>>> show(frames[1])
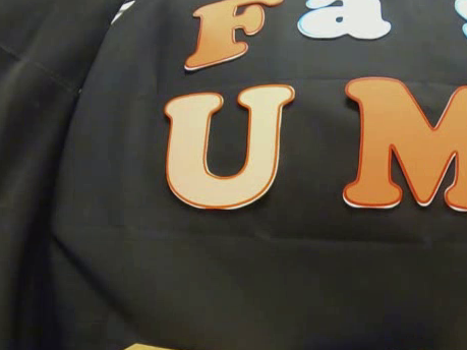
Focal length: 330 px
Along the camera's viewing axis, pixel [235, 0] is 0.85m out.
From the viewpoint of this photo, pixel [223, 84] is 0.74m away.
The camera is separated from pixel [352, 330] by 0.54m.
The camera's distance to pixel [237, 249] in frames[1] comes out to 0.62m.
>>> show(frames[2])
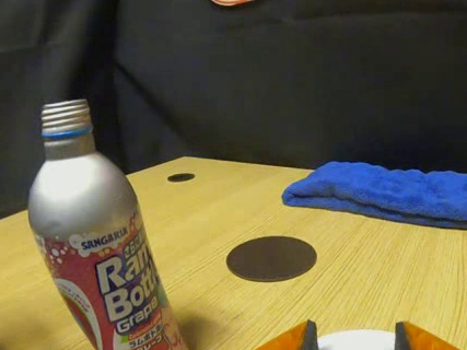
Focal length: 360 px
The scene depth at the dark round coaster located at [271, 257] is 0.38m.
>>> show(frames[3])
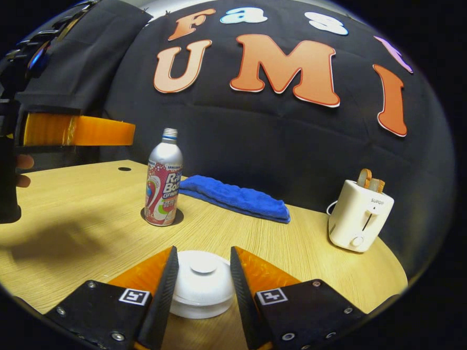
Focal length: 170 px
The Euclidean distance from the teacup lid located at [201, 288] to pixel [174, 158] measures 0.22m.
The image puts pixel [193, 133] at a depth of 0.63m.
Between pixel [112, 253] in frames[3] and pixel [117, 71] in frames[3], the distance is 1.20m.
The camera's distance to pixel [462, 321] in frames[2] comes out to 0.21m.
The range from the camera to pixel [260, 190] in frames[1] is 0.64m.
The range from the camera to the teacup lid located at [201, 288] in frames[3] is 0.11m.
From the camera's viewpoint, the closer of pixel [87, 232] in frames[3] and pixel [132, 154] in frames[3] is pixel [87, 232] in frames[3].
